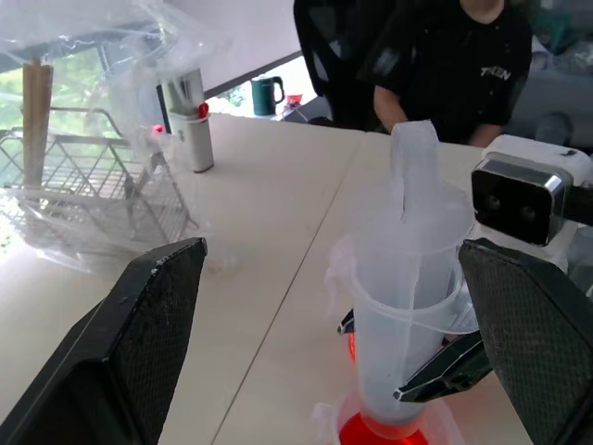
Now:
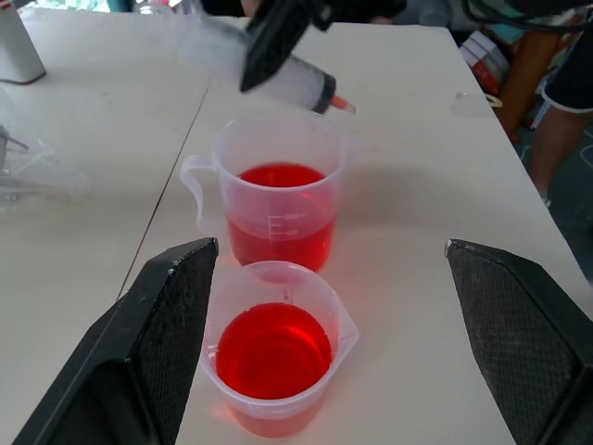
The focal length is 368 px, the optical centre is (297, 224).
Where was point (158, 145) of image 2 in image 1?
[293, 238]
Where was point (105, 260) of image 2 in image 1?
[242, 330]
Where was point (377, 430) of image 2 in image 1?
out of view
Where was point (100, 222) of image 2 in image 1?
[242, 296]
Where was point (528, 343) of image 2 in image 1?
on the gripper
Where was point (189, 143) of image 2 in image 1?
[317, 240]
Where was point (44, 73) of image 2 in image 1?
[213, 165]
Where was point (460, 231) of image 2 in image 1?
hidden
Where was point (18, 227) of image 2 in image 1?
hidden
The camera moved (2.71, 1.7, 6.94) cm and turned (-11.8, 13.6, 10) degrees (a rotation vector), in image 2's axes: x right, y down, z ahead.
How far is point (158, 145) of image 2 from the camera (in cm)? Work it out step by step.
Same point in image 1: (293, 238)
Lens distortion: small
Without the rotation = (293, 238) rotated by (11.8, -13.6, -10) degrees = (199, 169)
Disparity in x = 199 - 158 = 41 px
Pixels from centre = 199 - 297 = -98 px
Depth = (focal length × move right - pixels from centre × move ahead) / disparity = (368 × 2.71 - (-98) × 6.94) / 41 = (997.28 - (-680.12)) / 41 = 1677.4 / 41 = 40.9 cm
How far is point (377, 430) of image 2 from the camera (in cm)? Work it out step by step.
Same point in image 1: out of view, so can't triangulate
Depth by eye ≈ 22.5 cm
